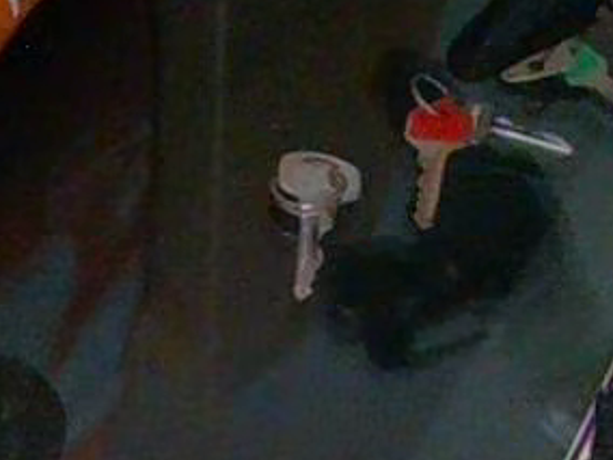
Operator: Need the farther of the spot at pixel (292, 249) and the spot at pixel (534, 124) from the camera. Tell me briefly.
Robot: The farther one is the spot at pixel (534, 124).
Operator: farther from camera: the spot at pixel (344, 102) than the spot at pixel (55, 271)? Answer yes or no.
Robot: Yes.
Operator: How far does the camera sit from the spot at pixel (460, 247)? Give it in millimetres. Tell me briefly.
Robot: Around 297 mm.
Operator: the spot at pixel (102, 409) or the spot at pixel (519, 331) nearer to camera
Tell me briefly.
Robot: The spot at pixel (102, 409) sits closer.
Operator: Estimate the real-world distance between the spot at pixel (55, 271) and the spot at pixel (519, 331). Give it in millimetres. Tell me briefly.
Robot: I'd say 146 mm.
Operator: If you measured straight from the spot at pixel (534, 124) to the spot at pixel (460, 247) with a ruler, what would you get? Give it in millimetres. Tell me briefly.
Robot: About 64 mm apart.
Operator: Using depth, how far is the spot at pixel (102, 409) from the spot at pixel (292, 249)? Give it in millimetres. Tell me briefly.
Robot: roughly 81 mm
